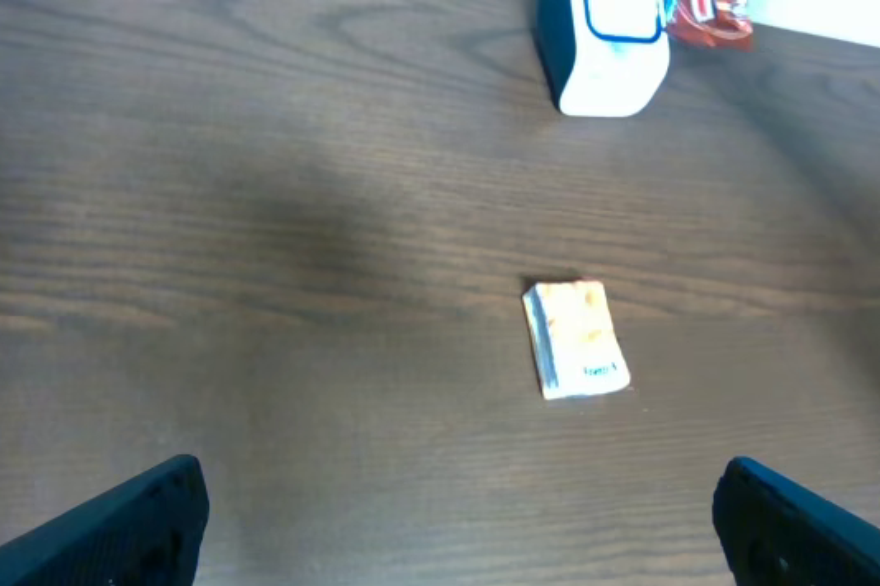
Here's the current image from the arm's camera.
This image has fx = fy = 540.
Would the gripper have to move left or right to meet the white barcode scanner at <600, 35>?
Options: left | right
right
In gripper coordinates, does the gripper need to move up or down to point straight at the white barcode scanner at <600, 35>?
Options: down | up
up
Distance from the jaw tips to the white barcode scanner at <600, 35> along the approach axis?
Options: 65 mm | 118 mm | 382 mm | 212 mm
382 mm
